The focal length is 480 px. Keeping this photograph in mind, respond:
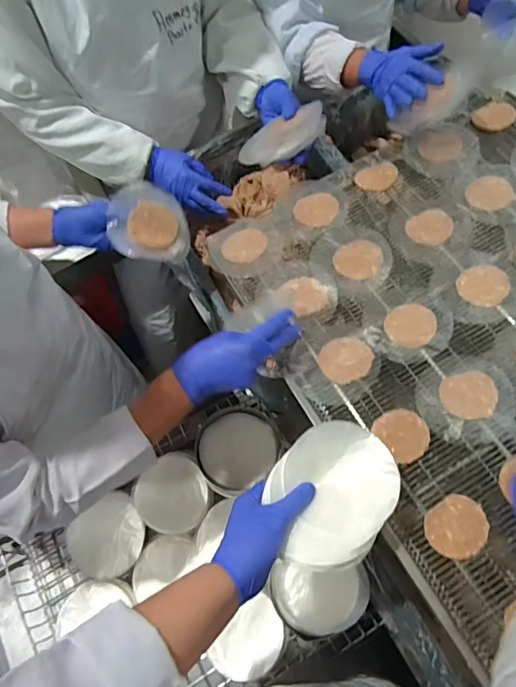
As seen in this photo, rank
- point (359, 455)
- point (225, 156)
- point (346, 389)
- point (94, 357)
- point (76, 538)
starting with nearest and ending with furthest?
point (359, 455) → point (346, 389) → point (94, 357) → point (76, 538) → point (225, 156)

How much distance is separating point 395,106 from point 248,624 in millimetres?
867

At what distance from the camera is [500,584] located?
0.526 m

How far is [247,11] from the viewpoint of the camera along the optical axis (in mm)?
901

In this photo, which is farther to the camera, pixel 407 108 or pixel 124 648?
pixel 407 108

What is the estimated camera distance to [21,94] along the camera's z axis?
2.708 ft

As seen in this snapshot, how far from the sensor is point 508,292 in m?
0.676

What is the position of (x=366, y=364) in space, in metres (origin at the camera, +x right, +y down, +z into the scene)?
(0.148, 0.029, 0.655)

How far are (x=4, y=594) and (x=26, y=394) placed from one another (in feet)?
1.610

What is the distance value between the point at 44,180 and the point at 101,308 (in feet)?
1.234

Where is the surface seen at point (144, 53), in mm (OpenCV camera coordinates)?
(-194, -495, 839)

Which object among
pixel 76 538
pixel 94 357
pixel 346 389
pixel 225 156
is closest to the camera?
pixel 346 389

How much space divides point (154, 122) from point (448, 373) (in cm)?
70.0

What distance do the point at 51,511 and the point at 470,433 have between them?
1.694 feet

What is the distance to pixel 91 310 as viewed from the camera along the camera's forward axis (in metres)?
1.353

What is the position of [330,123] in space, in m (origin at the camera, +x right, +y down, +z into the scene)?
(0.158, -0.475, 1.049)

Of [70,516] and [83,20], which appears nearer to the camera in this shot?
[70,516]

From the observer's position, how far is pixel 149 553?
81.9 cm

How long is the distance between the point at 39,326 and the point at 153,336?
57.7 cm

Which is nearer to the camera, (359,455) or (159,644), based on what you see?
(159,644)

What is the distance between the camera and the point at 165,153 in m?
0.894

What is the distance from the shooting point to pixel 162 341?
1.200 metres

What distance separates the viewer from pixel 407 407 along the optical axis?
0.625 m
